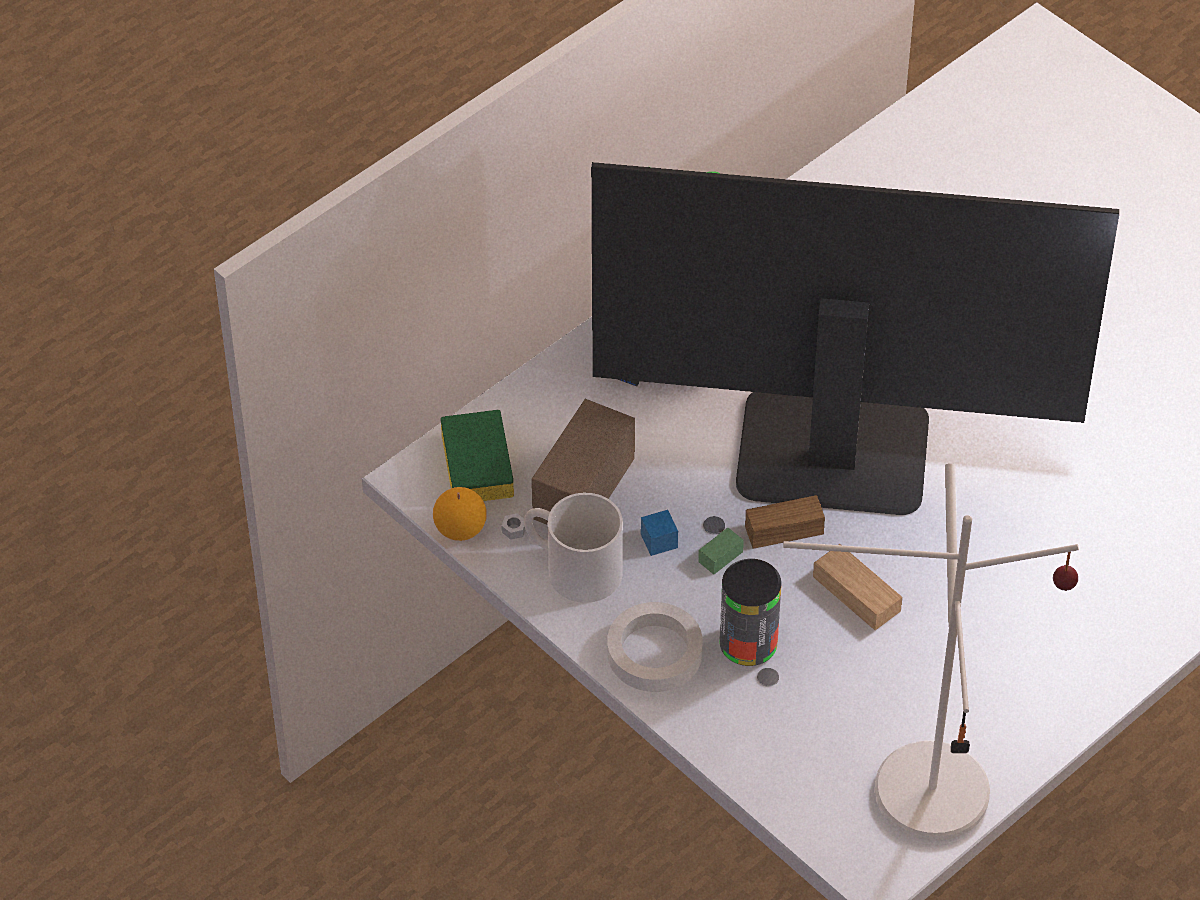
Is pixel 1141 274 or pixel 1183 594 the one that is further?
pixel 1141 274

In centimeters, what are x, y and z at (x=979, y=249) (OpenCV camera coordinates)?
(41.7, -22.0, 377.7)

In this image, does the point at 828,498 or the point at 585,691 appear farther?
the point at 585,691

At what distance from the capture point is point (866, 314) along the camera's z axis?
3854 millimetres

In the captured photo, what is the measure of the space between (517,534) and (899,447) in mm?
469

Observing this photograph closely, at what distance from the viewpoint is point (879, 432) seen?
4095 mm

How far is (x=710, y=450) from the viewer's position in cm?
409.1

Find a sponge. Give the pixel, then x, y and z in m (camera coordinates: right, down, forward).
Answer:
(478, 454), at (-0.143, 0.005, 4.046)

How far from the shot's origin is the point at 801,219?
12.387ft

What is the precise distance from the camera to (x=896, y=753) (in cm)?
380.1

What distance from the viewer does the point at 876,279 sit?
3.84 m

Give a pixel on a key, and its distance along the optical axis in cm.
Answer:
[960, 744], 345.2 cm

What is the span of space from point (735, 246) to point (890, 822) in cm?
65.8

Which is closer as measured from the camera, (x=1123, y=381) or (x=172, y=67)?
(x=1123, y=381)

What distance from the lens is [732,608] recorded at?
3817 millimetres

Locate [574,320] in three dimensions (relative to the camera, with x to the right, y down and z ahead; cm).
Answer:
(-3.4, -17.5, 465.3)

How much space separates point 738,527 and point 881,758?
1.172 ft

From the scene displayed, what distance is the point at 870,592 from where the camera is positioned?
154.37 inches

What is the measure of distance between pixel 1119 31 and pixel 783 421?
1933 millimetres
